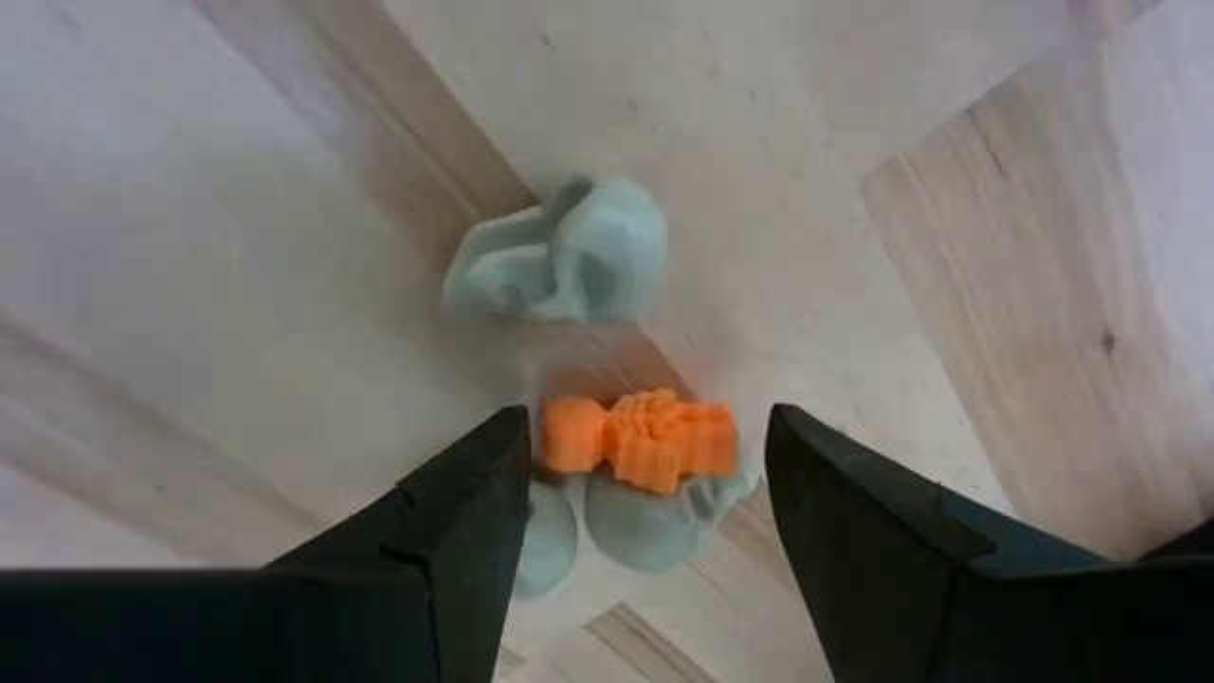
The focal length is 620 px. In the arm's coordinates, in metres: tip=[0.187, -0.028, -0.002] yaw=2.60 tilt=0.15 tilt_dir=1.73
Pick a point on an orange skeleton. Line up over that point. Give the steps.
Orange skeleton: pixel (664, 439)
Where the gripper would land: (662, 443)
Offset right in the picture: about 0.000 m
Offset up in the picture: about 0.002 m
Picture right, in the arm's axes = (cos(yaw), sin(yaw)) = (cos(2.60), sin(2.60)) = (-0.857, 0.516)
Picture up, in the arm's axes = (-sin(yaw), cos(yaw)) = (-0.516, -0.857)
Move = offset right * picture right + offset up * picture up = 0.000 * (-0.857, 0.516) + 0.002 * (-0.516, -0.857) = (-0.001, -0.002) m
New position = tip + move = (0.187, -0.028) + (-0.001, -0.002) = (0.186, -0.030) m
Distance to move = sqrt((-0.001)^2 + (-0.002)^2) = 0.002 m
Lined up before the move (within 0.02 m)? 0.002 < 0.02, so yes
